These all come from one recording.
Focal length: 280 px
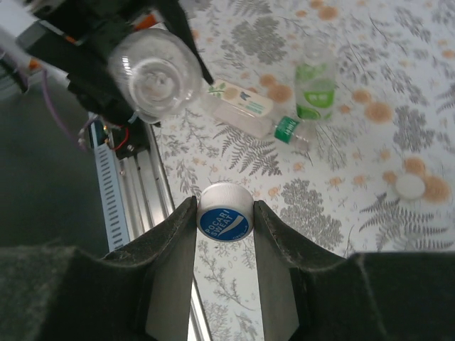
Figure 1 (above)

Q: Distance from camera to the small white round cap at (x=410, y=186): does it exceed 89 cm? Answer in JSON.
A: {"answer": false}
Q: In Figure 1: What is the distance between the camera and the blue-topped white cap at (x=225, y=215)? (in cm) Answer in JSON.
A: {"answer_cm": 13.6}
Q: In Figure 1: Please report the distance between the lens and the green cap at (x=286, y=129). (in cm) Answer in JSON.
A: {"answer_cm": 44.3}
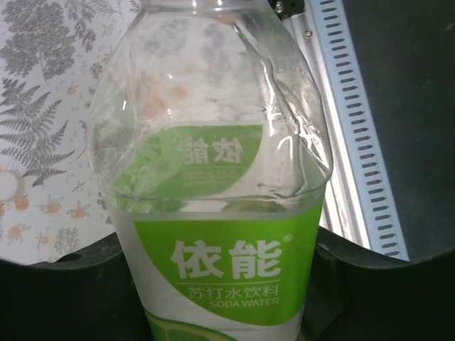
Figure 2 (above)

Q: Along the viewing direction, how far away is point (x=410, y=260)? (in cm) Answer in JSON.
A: {"answer_cm": 33.5}
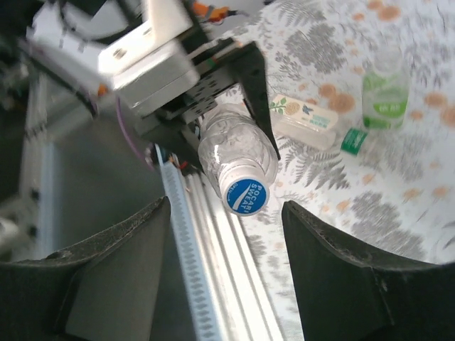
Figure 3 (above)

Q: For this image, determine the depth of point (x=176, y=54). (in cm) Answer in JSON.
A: {"answer_cm": 13.9}
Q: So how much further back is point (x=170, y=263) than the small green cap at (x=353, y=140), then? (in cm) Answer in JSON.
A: {"answer_cm": 9.3}
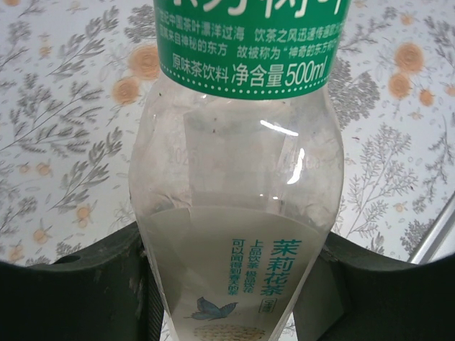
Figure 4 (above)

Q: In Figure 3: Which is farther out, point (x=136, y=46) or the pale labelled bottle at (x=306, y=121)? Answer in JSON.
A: {"answer": "pale labelled bottle at (x=306, y=121)"}
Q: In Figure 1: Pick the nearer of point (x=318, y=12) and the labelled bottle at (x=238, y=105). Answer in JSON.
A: {"answer": "labelled bottle at (x=238, y=105)"}
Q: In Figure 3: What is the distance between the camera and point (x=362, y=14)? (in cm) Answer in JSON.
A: {"answer_cm": 57.4}
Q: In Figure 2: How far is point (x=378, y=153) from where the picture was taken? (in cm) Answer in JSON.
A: {"answer_cm": 34.5}
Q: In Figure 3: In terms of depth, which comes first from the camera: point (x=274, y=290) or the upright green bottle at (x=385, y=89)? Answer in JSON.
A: {"answer": "upright green bottle at (x=385, y=89)"}
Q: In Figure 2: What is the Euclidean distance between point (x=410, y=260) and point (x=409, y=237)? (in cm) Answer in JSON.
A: {"answer_cm": 2.8}
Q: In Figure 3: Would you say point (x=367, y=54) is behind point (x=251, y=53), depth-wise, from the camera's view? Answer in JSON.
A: {"answer": true}
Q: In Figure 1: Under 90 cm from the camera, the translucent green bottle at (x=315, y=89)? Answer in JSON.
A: {"answer": true}
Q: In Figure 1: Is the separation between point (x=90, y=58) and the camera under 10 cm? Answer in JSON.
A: {"answer": false}
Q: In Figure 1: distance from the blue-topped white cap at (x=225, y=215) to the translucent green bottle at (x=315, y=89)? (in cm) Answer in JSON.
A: {"answer_cm": 31.7}
